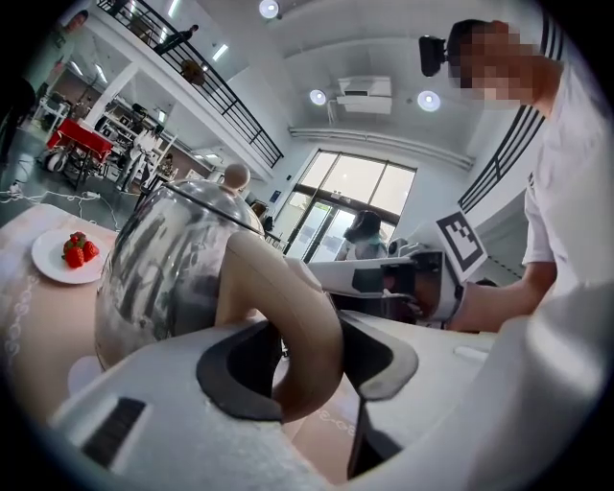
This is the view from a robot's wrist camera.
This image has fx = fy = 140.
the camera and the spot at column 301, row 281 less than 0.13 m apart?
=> yes
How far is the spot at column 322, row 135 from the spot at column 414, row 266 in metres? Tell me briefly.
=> About 5.49 m apart.
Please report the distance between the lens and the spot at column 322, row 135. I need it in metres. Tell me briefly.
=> Estimated at 4.20 m.
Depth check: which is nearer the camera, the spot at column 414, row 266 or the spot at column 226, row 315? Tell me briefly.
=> The spot at column 226, row 315 is closest.
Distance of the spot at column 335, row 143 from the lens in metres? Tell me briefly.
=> I'd estimate 4.24 m.
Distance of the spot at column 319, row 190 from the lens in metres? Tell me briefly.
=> About 4.24 m.
